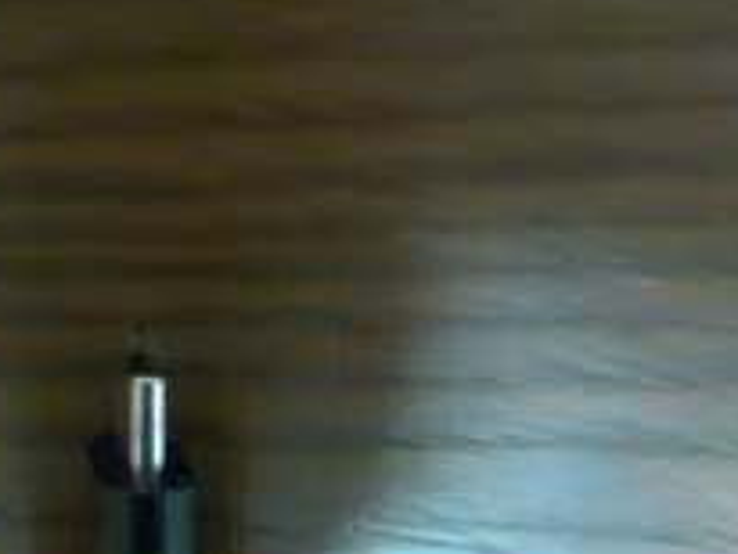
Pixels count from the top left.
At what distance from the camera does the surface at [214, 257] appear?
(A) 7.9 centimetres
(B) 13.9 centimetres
A

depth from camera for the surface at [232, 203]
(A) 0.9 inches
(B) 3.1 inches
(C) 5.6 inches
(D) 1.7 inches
B

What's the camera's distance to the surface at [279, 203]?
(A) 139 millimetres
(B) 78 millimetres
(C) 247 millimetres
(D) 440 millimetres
B

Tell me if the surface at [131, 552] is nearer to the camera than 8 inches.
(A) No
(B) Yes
B

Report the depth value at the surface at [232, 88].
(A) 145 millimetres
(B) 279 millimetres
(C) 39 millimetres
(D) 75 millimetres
D

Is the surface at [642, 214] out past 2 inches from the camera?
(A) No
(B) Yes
B

